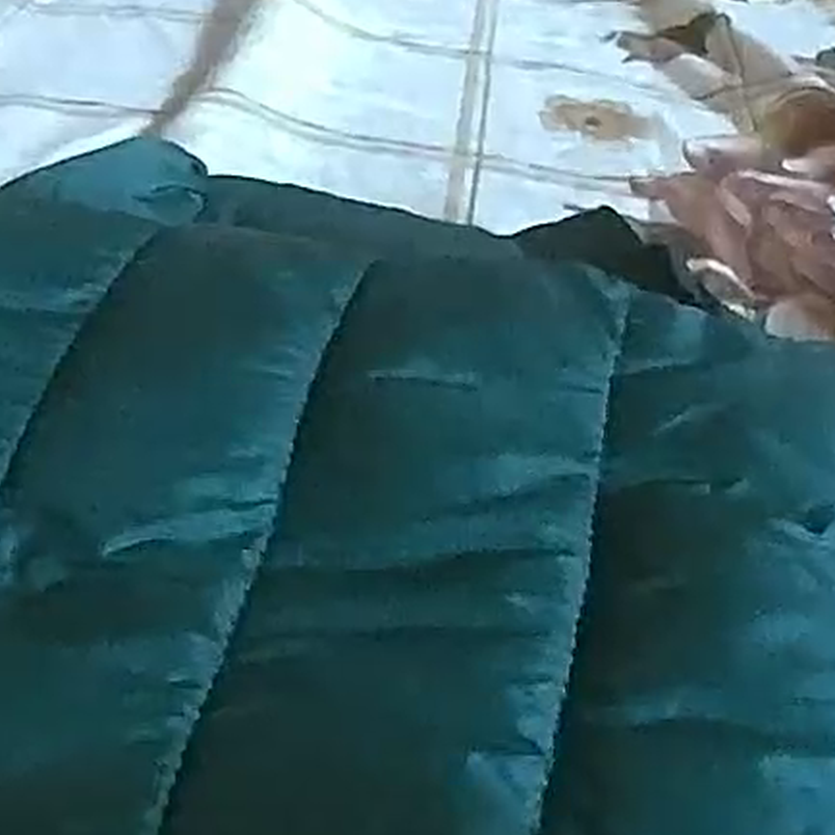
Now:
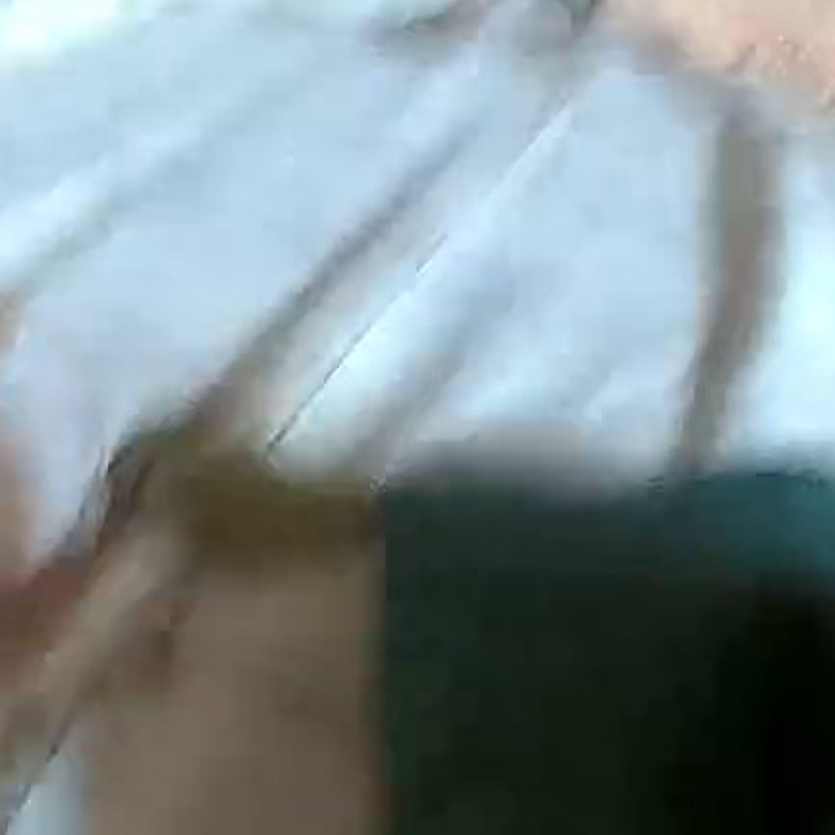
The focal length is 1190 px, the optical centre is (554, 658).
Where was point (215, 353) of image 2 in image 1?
out of view
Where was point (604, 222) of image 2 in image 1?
[102, 27]
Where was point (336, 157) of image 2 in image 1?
out of view
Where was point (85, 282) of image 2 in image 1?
out of view
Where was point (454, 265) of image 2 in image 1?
out of view
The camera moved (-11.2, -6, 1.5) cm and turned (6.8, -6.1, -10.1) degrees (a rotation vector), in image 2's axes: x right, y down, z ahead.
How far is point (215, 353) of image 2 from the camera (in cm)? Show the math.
In image 1: out of view, so can't triangulate
Depth by eye ≈ 31.8 cm
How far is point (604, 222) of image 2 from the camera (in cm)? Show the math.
In image 1: (102, 27)
Lens distortion: too large to triangulate
Depth by eye ≈ 42.9 cm
